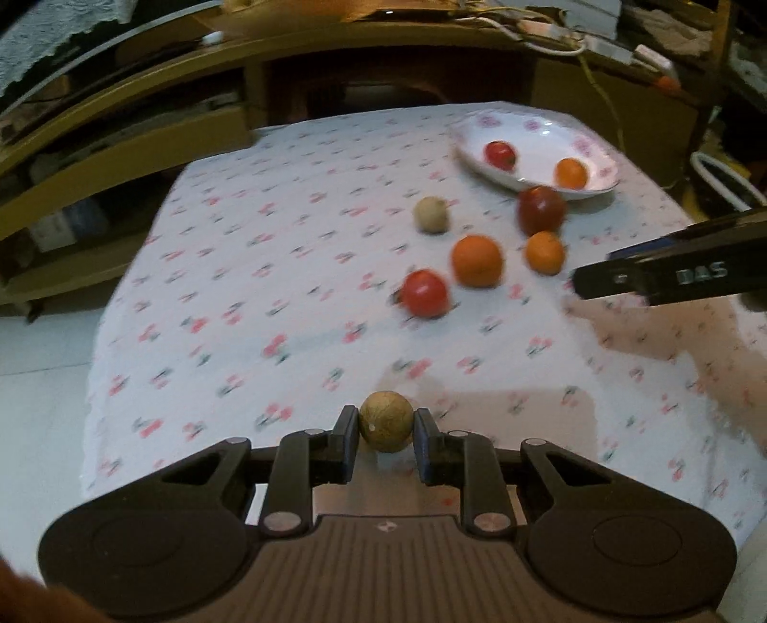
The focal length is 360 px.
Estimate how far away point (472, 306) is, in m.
0.218
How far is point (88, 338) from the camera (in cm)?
50.6
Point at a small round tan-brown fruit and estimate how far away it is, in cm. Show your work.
Pixel: (386, 421)
Opposite edges: (386, 391), (386, 453)
Apparent span = 453 - 391 = 62 px
Actual span ≈ 2.5 cm
Depth = focal length × actual span / apparent span = 360 × 2.5 / 62 = 14.5 cm
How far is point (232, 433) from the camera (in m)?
0.166
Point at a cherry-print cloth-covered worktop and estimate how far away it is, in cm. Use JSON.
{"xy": [269, 287], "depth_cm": 22.7}
